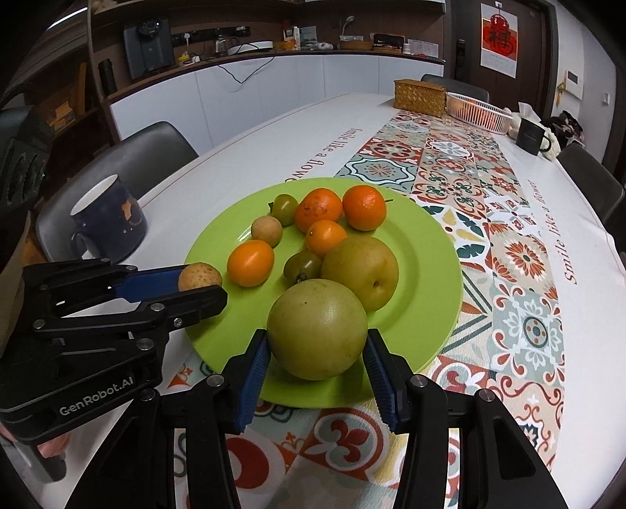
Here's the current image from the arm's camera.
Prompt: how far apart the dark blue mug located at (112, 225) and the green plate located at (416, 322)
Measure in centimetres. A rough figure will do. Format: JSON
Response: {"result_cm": 30}

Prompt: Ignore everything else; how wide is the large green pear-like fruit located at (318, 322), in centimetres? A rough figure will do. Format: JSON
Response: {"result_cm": 5}

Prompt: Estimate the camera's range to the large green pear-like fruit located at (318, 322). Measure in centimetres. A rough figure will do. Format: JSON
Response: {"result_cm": 9}

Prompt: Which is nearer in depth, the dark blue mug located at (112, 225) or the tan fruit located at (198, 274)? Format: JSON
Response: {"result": "tan fruit"}

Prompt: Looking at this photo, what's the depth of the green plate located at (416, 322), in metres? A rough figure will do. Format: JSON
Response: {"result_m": 0.14}

